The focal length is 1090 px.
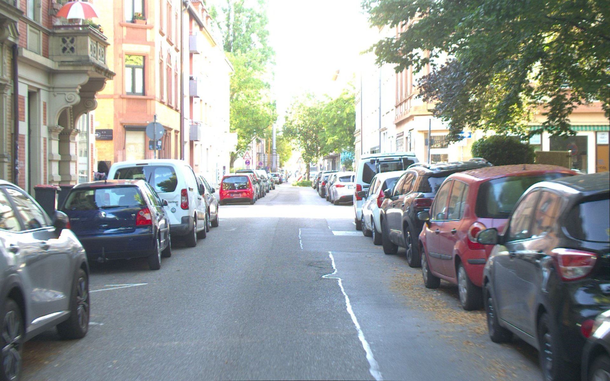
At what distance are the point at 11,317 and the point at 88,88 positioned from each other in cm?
2219

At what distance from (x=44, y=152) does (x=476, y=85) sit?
1109 centimetres

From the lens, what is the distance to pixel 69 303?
30.7 feet

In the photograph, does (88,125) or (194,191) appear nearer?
(194,191)

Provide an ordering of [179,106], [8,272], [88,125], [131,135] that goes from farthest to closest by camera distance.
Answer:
[179,106], [131,135], [88,125], [8,272]

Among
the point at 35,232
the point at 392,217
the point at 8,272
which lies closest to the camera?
the point at 8,272

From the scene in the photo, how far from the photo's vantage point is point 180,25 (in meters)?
56.2

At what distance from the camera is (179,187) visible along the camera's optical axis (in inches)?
844

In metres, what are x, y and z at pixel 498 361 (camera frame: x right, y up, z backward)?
(1.61, -1.43, -8.96)

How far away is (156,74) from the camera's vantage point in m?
50.0

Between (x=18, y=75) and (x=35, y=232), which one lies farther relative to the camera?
(x=18, y=75)

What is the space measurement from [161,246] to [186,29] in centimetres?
4287

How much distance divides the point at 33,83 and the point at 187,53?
111ft

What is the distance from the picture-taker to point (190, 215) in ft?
70.6

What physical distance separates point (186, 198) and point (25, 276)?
45.4 feet

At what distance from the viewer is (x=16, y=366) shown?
7.43 metres

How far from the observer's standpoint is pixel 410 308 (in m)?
12.4

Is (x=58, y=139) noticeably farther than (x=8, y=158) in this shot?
Yes

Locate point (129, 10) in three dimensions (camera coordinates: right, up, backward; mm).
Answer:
(-7767, 7840, -48858)

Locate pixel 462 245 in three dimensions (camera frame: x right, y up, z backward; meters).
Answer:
(1.85, -0.68, -12.62)

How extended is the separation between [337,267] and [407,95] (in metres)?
42.3

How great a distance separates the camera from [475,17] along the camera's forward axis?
2213 centimetres

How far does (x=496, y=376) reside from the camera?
8.38 metres
